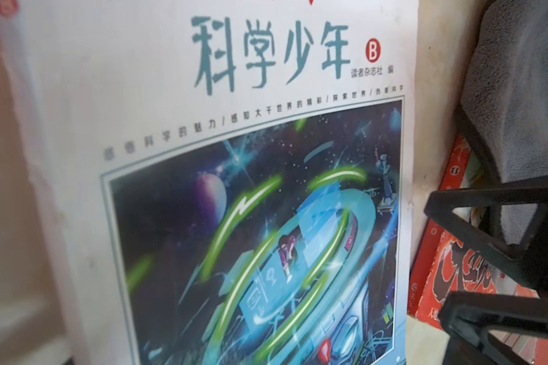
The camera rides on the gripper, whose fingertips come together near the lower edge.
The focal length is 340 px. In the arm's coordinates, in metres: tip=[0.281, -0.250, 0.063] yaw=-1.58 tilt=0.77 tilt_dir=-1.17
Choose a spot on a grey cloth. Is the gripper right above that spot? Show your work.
Grey cloth: pixel (524, 82)
Where the gripper would land: (209, 291)
Gap right in the picture: about 0.271 m
Gap up in the picture: about 0.073 m
Picture right, in the arm's axes = (cos(yaw), sin(yaw)) = (cos(-1.58), sin(-1.58)) = (-0.009, -1.000)
Picture up, in the arm's axes = (-sin(yaw), cos(yaw)) = (1.000, -0.009)
Move = gap right * picture right + gap up * picture up = 0.271 * (-0.009, -1.000) + 0.073 * (1.000, -0.009) = (0.071, -0.272) m
Goal = tip + move = (0.281, -0.250) + (0.071, -0.272) = (0.352, -0.522) m
Distance to move = sqrt(0.071^2 + (-0.272)^2) = 0.281 m
Lined up (within 0.02 m)? 0.281 >= 0.02, so no
